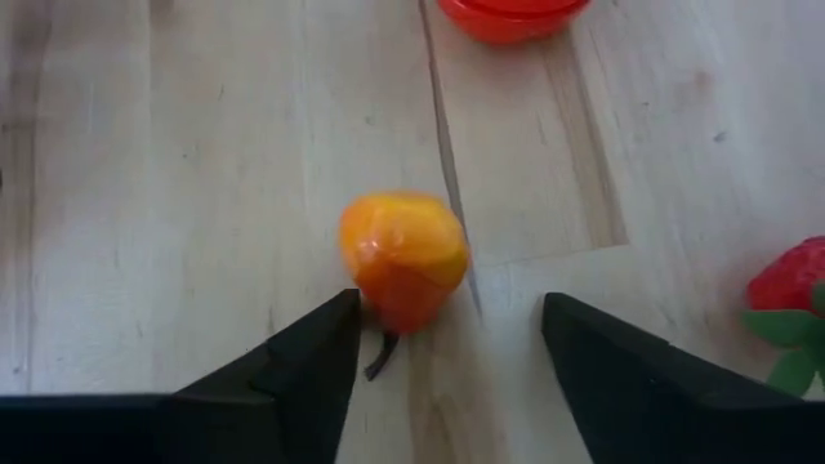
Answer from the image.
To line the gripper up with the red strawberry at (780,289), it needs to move 7.2 cm right.
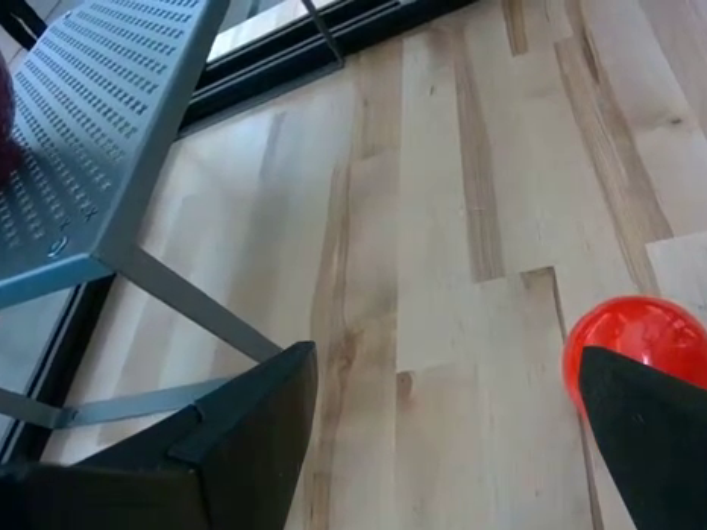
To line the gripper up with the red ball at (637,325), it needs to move 7.4 cm right.
